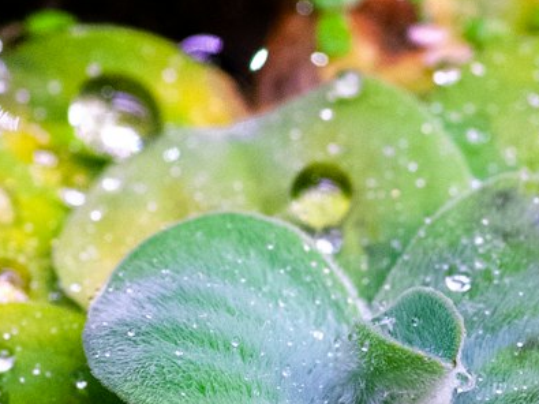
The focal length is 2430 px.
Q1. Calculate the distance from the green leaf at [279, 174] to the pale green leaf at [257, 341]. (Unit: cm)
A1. roughly 3.1cm

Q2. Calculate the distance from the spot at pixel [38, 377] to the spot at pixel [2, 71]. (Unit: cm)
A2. roughly 4.4cm

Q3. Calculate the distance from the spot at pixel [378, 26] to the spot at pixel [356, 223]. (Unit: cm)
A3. roughly 3.9cm

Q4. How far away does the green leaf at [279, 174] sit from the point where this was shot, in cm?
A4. roughly 23.8cm

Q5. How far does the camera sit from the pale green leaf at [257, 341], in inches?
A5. roughly 8.4in

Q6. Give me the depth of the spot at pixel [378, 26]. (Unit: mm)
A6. roughly 266mm

